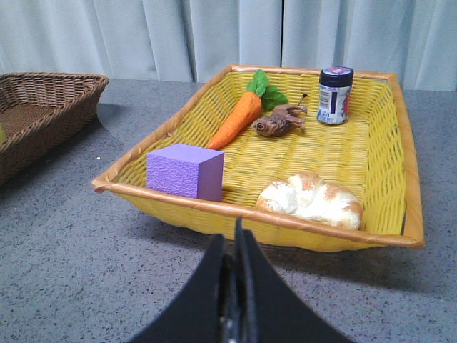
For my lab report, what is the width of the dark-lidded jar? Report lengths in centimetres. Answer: 4.3
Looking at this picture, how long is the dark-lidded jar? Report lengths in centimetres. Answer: 8.5
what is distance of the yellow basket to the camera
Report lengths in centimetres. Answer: 47.7
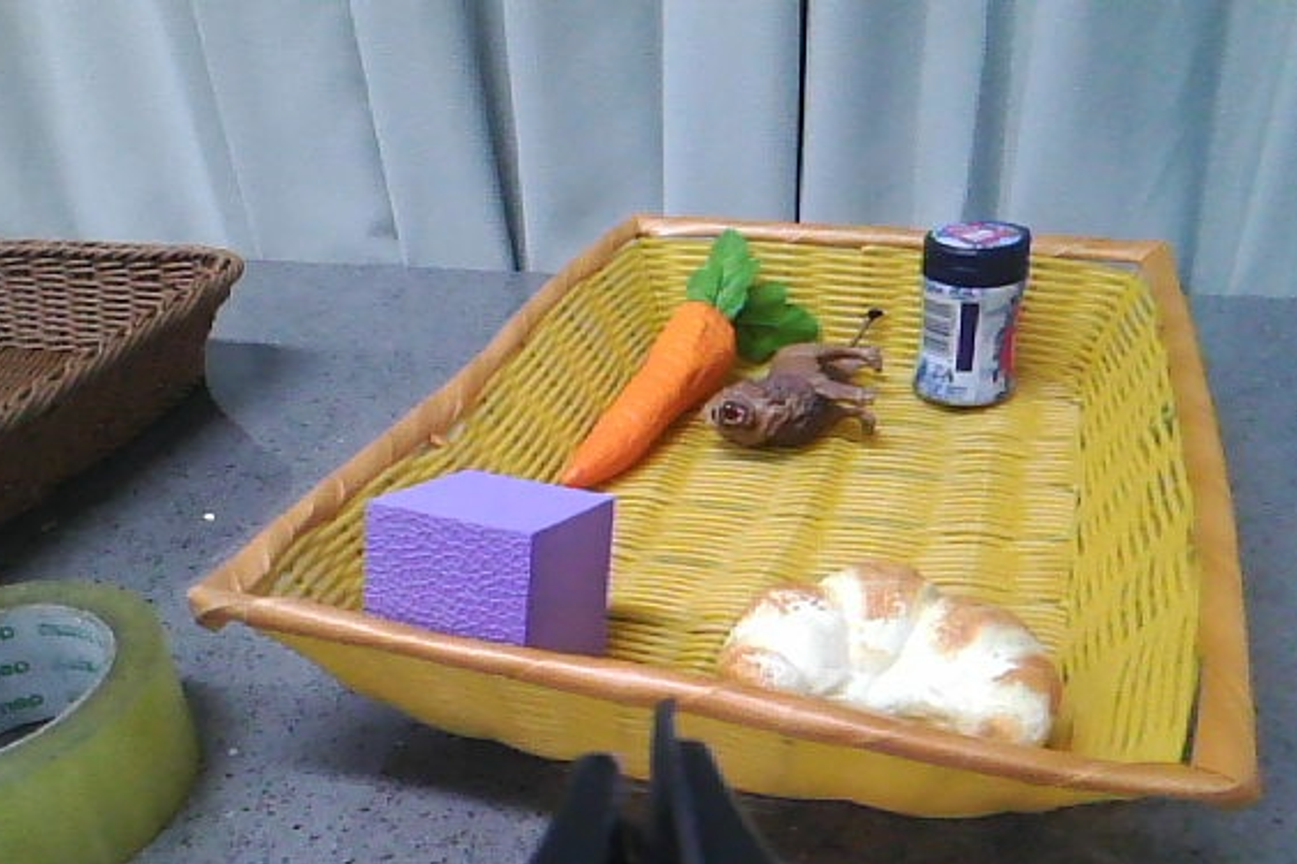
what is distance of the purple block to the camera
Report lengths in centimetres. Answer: 33.8
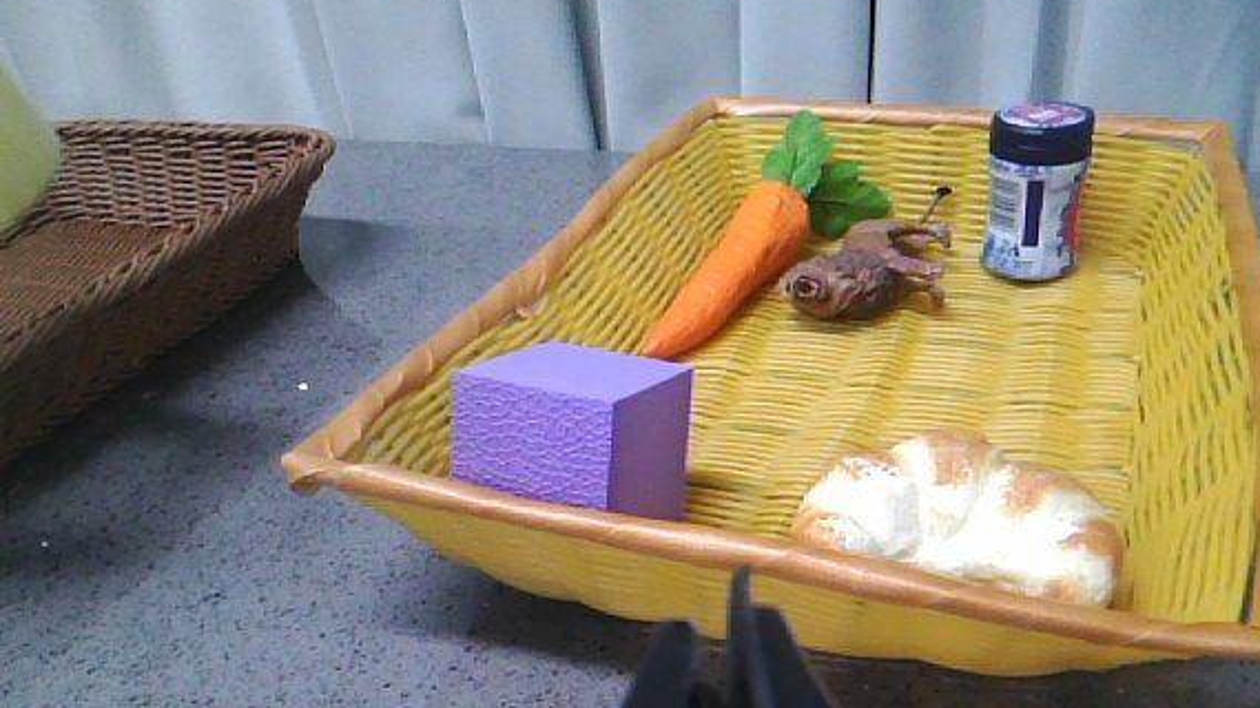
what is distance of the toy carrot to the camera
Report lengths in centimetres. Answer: 57.3
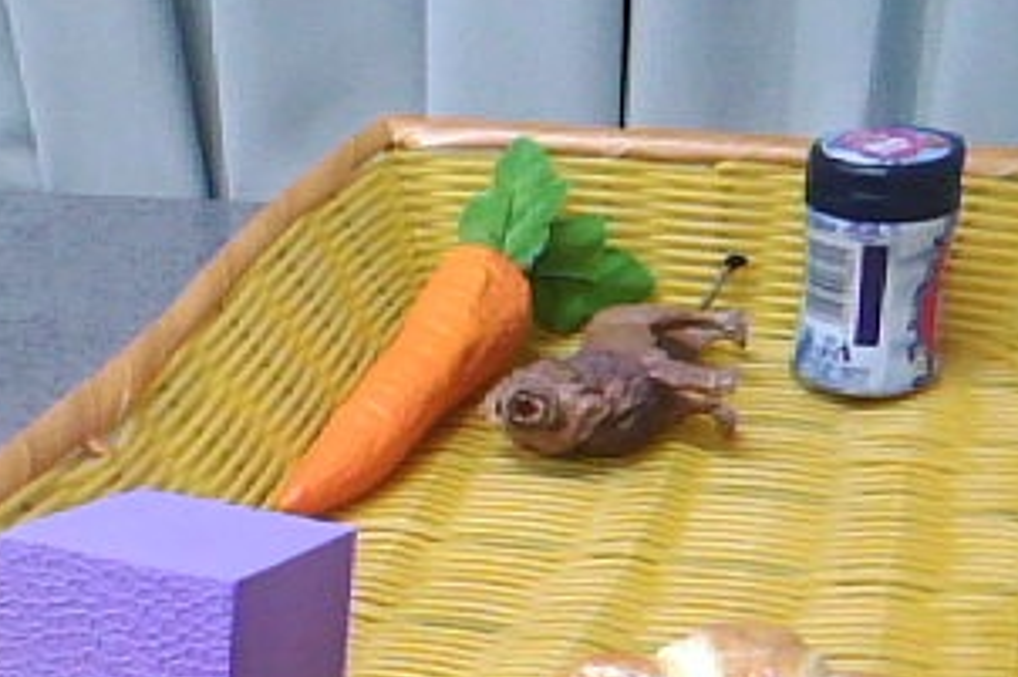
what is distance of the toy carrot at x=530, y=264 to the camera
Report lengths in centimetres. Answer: 57.7
